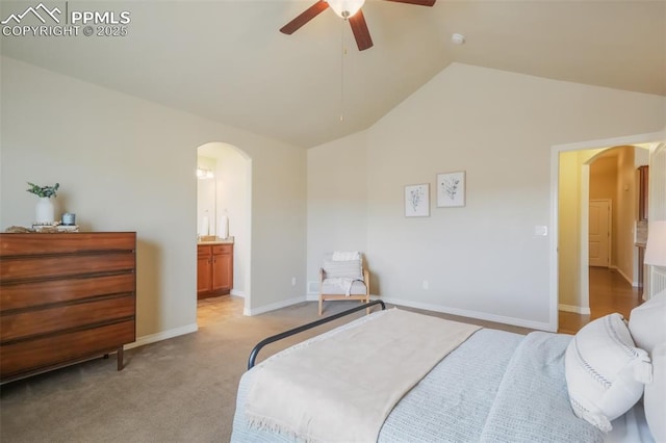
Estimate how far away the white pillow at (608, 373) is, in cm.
101.0
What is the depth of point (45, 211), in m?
2.443
